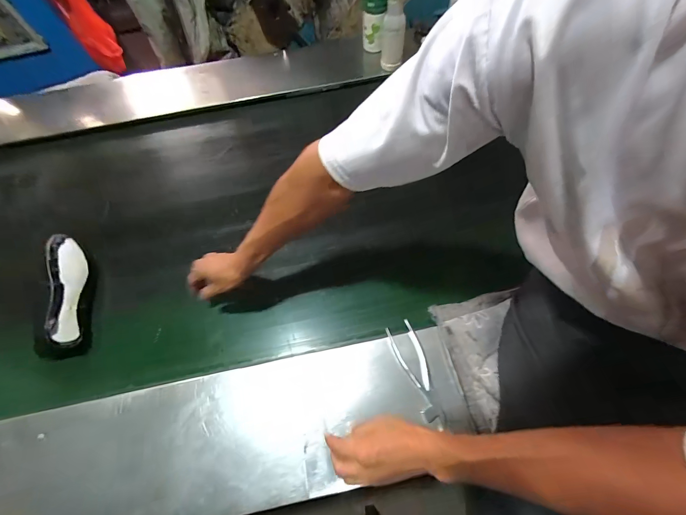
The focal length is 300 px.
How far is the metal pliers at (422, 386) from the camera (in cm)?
54.8
